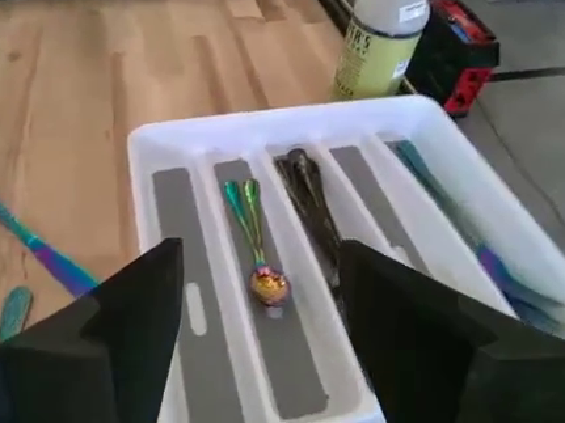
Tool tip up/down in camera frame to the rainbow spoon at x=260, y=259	down
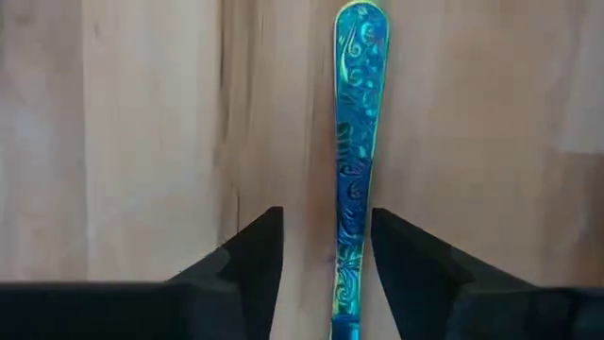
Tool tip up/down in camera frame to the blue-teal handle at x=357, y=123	up
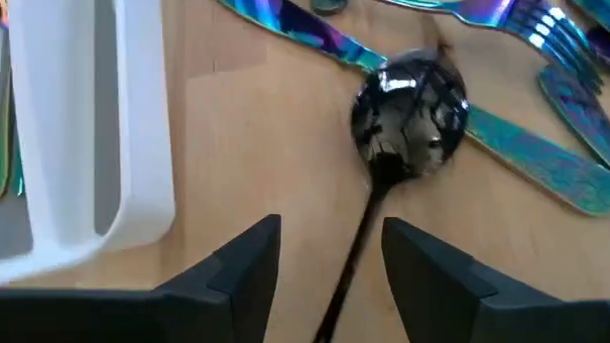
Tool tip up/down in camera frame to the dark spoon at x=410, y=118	up
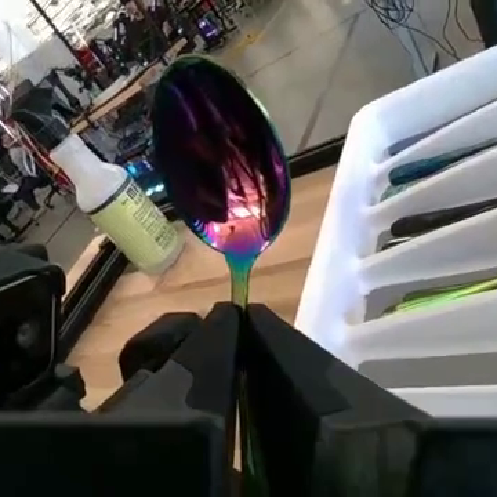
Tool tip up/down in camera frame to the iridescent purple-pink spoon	up
